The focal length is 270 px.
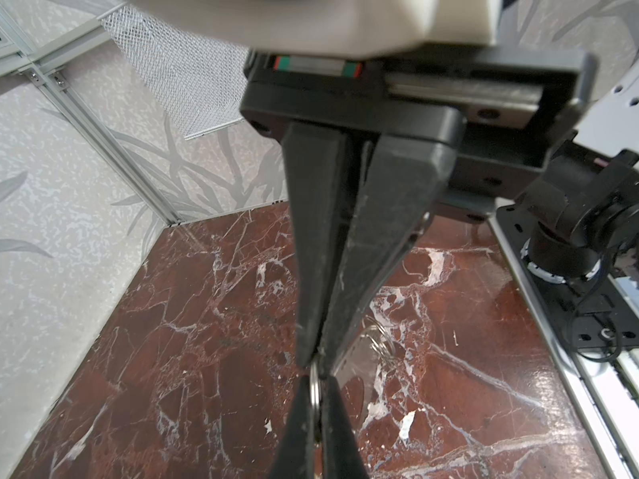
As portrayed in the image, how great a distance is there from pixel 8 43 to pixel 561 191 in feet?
2.727

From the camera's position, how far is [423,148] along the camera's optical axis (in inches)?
2.74

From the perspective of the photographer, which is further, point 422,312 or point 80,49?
point 80,49

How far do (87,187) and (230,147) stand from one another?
31.2 centimetres

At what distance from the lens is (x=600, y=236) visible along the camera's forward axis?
0.223 m

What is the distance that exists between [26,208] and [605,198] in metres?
0.797

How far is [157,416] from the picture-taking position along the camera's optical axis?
37.0 cm

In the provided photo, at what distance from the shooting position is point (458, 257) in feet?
1.243

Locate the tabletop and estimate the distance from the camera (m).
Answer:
(187, 373), 0.399 m

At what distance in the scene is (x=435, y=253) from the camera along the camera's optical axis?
39.4 cm

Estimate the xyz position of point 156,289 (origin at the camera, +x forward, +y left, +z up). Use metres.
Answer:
(0.547, 0.330, -0.096)

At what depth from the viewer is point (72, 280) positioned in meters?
0.529

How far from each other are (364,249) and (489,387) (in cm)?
28.9

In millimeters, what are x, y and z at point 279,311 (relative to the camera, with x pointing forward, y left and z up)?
(418, 62, -104)

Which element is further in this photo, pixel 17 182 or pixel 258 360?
pixel 17 182

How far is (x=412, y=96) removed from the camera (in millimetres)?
76

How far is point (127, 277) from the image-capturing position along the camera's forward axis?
1.998 feet

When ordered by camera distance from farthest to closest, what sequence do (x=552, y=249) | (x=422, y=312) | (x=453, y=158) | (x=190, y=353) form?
(x=190, y=353) → (x=422, y=312) → (x=552, y=249) → (x=453, y=158)
